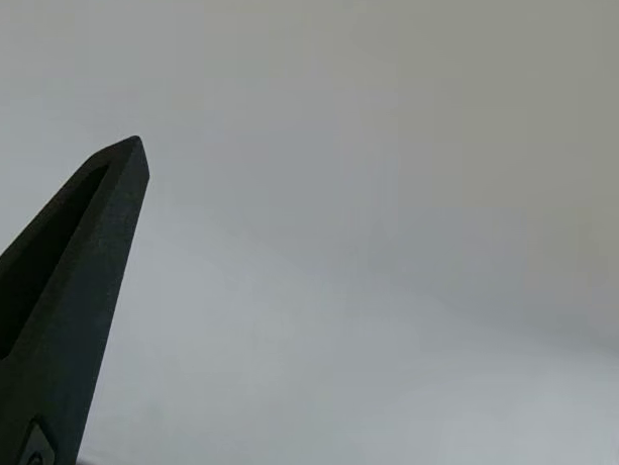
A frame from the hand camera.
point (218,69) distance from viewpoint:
44.3 cm
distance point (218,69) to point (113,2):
8.2 cm
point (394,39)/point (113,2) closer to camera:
Point (113,2)
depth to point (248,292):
41.1 cm
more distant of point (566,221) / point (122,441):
Point (566,221)
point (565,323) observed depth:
55.4 cm
